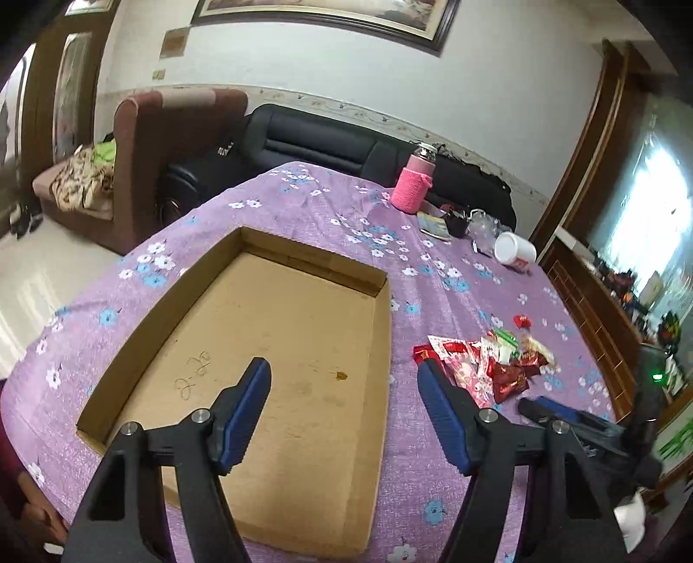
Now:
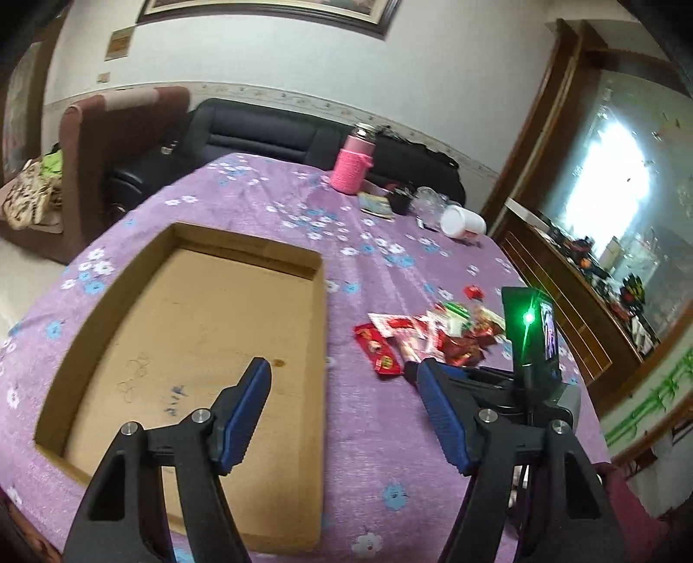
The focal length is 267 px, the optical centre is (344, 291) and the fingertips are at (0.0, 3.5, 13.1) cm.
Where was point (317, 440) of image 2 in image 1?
[374, 454]
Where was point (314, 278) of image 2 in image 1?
[377, 296]
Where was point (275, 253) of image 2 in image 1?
[340, 267]
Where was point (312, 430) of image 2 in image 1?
[370, 444]
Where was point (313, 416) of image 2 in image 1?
[372, 430]
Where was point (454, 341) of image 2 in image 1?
[503, 368]
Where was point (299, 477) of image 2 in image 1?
[351, 487]
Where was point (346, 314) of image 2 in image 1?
[406, 334]
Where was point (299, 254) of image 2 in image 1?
[364, 271]
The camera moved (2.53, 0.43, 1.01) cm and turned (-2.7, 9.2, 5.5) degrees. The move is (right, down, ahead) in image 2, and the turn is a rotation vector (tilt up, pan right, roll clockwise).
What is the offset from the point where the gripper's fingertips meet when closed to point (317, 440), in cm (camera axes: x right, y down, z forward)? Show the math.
Same point in image 1: (374, 454)
Lens distortion: too large to triangulate
Estimated depth ≈ 16.1 cm
Right of the camera ≈ -1.8 cm
Down from the camera ≈ 10.2 cm
Offset = (right, down, depth) − fingertips = (-1.8, 10.2, 16.1) − (0.0, 3.5, 13.1) = (-1.8, 6.7, 3.0) cm
Between the fingers? no
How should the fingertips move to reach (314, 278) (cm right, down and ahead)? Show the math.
Same point in image 1: (377, 296)
Lens distortion: small
With the camera's turn undone = (377, 296) rotated by (2.7, -9.2, -5.5) degrees = (334, 282)
Shift in x = 334 − 314 = 20 px
Pixels from centre = 334 − 344 = -10 px
Depth = (focal length × move right − pixels from centre × move ahead) ÷ shift = (267 × 2.53 − (-10) × 1.01) ÷ 20 = (675.51 − (-10.1)) ÷ 20 = 685.61 ÷ 20 = 34.3 cm
Right of the camera = (x − centre x) × depth ÷ focal length = (314 − 344) × 34.3 ÷ 267 = -3.9 cm
Down from the camera = (y − centre y) × depth ÷ focal length = (278 − 291) × 34.3 ÷ 267 = -1.7 cm
Offset = (right, down, depth) − fingertips = (-3.9, -1.7, 34.3) − (0.0, 3.5, 13.1) = (-3.9, -5.2, 21.2) cm
Between the fingers? no
